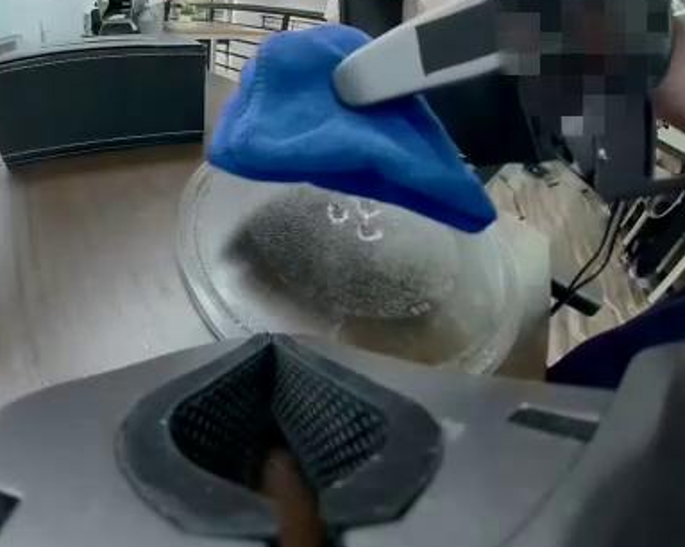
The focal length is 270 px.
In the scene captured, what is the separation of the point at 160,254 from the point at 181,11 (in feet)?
8.94

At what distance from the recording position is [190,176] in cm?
18.5

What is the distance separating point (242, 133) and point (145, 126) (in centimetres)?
15.8

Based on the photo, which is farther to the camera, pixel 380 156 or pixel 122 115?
pixel 122 115

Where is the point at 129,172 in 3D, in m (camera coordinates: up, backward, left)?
(0.076, -0.163, 0.171)

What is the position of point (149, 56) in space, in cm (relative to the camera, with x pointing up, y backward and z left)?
(17.3, -13.3, 15.1)

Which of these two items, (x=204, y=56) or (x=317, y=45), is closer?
(x=317, y=45)

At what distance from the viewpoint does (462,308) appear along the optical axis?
18.2cm

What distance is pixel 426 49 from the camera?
3.31 inches

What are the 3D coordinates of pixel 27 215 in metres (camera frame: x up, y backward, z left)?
(0.025, -0.104, 0.213)

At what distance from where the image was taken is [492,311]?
7.42 inches

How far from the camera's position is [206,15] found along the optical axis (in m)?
1.96

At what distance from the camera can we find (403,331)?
157 mm

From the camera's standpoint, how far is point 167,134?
0.20 m

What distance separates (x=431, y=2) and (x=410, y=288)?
552mm

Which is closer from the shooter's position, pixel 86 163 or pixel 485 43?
pixel 485 43

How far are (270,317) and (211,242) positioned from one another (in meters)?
0.06

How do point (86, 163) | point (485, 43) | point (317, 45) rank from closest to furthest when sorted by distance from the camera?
point (485, 43), point (317, 45), point (86, 163)

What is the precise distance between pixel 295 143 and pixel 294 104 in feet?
0.07

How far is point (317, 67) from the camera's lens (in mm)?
107

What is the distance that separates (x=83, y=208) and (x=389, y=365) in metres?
0.21

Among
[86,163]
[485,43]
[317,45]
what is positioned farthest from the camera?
[86,163]

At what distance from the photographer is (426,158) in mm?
117
